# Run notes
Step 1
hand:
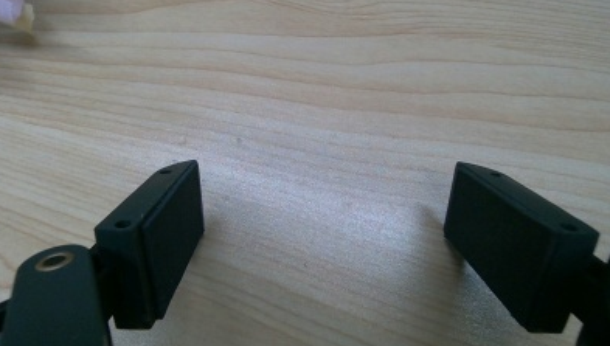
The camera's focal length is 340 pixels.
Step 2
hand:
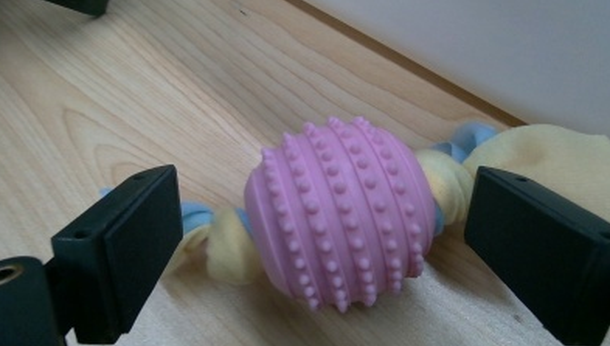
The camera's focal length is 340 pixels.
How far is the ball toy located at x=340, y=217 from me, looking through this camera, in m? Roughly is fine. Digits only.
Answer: 0.09
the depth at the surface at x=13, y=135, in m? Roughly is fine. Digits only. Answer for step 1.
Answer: 0.12
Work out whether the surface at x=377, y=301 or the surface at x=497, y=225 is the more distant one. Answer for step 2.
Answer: surface at x=377, y=301
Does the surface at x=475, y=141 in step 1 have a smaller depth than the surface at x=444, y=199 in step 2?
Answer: No
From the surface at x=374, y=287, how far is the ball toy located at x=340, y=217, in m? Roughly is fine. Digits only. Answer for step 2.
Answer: 0.02
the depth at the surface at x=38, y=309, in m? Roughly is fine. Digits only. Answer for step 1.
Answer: 0.05
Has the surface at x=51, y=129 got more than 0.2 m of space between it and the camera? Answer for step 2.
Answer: No
